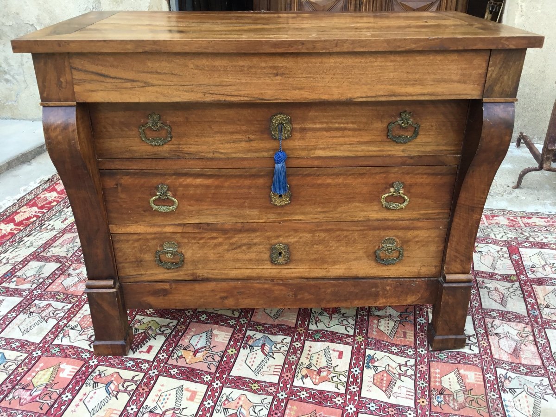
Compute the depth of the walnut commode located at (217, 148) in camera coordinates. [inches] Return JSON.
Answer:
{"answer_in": 61.7}
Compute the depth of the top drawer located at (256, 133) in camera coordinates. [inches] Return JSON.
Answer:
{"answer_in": 61.2}
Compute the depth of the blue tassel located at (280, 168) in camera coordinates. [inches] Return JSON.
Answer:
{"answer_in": 61.0}
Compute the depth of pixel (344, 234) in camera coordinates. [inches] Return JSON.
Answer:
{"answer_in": 66.1}
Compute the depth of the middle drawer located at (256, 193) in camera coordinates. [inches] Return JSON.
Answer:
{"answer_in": 63.8}
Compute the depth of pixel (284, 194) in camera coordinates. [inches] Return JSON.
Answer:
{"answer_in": 63.6}
